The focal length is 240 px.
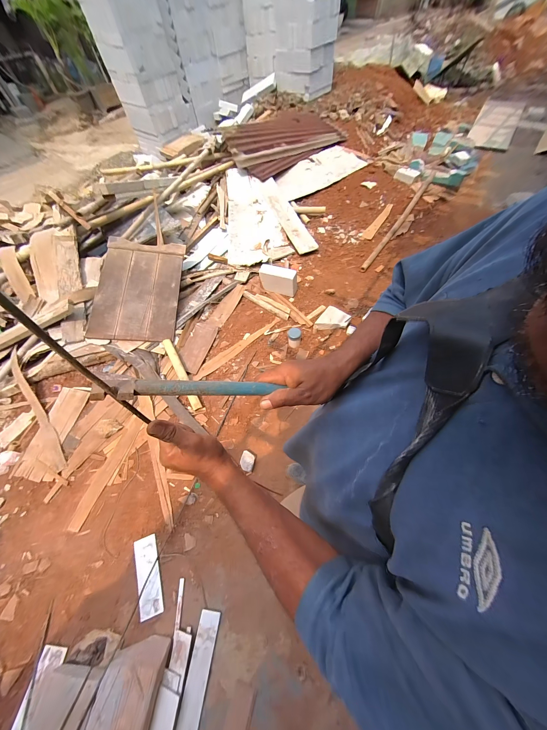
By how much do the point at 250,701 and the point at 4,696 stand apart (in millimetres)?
931

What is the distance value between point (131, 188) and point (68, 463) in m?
1.878

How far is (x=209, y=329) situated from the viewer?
1.756 m

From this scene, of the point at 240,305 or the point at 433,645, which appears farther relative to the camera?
the point at 240,305

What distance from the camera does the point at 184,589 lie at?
40.86 inches

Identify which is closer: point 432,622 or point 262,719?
point 432,622

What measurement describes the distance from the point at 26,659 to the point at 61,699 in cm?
23.2

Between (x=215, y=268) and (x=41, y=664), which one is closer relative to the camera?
(x=41, y=664)

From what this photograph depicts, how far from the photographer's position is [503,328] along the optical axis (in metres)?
0.174

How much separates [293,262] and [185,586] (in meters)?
2.210

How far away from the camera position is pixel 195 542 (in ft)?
3.673

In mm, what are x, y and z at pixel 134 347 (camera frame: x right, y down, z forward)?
(-934, -117, 1591)

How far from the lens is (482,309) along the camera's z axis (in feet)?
0.629

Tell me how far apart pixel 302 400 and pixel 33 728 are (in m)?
1.600

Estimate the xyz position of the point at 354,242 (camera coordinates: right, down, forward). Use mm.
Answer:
(740, -1125, 2176)

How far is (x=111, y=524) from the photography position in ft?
3.781

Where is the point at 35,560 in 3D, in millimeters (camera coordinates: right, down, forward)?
(-1106, 906, 1100)

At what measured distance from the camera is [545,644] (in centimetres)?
11.2

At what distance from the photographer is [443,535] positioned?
164 mm

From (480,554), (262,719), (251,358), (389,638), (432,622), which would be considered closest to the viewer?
(480,554)

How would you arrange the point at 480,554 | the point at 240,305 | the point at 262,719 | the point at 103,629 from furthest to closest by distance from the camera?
the point at 240,305
the point at 103,629
the point at 262,719
the point at 480,554

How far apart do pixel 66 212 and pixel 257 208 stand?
1.522m

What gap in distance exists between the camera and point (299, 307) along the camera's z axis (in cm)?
185.0
